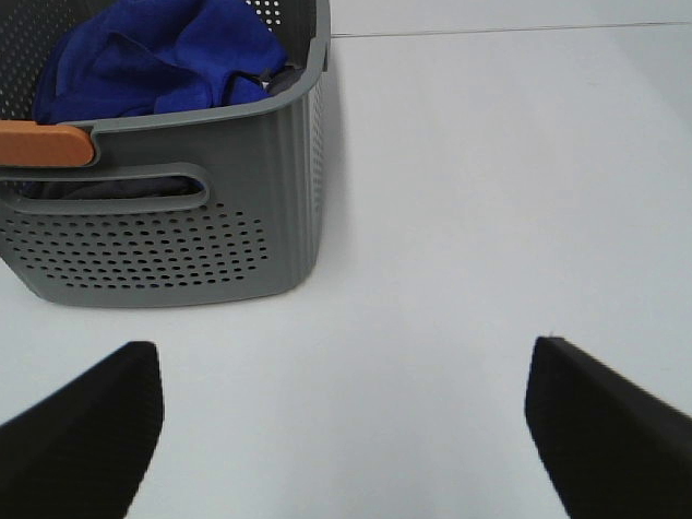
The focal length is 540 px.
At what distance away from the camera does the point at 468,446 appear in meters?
0.359

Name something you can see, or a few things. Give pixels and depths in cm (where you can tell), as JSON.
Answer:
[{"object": "orange handle grip", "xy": [40, 143], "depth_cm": 27.0}, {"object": "grey perforated basket", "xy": [173, 244], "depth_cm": 35.5}, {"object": "towel", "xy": [162, 58]}]

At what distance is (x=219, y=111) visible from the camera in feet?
0.900

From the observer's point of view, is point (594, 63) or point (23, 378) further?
point (594, 63)

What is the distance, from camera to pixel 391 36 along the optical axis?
679 millimetres

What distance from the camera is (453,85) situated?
2.008ft

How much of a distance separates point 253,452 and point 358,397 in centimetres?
7.8

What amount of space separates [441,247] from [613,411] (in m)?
0.378

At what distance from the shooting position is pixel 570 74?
623 mm

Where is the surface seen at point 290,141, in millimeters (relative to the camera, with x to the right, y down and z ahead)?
(-32, -69, 310)

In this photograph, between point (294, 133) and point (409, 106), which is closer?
point (294, 133)

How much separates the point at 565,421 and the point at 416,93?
54.5cm

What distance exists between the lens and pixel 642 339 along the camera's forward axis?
1.338ft

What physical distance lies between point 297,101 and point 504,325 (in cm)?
23.7

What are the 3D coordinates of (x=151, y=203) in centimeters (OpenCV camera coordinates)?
(-11.6, -3.3, 32.0)

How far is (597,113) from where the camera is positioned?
1.898 feet

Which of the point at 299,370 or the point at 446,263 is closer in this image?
the point at 299,370

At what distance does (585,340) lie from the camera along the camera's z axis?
1.336 feet
